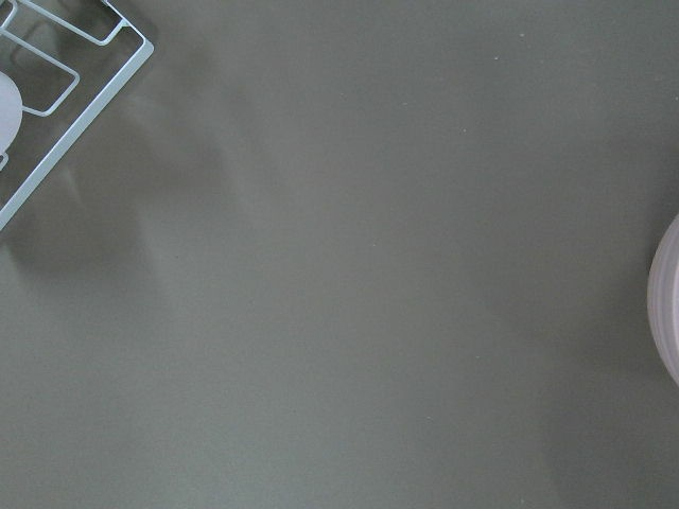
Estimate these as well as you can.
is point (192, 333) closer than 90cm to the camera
yes

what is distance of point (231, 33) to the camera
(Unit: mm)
roughly 382mm

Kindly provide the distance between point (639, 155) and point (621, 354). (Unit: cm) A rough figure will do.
roughly 14cm

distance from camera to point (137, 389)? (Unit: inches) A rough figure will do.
roughly 15in

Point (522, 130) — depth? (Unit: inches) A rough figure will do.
roughly 14in

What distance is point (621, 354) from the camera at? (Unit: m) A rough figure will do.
roughly 0.36m

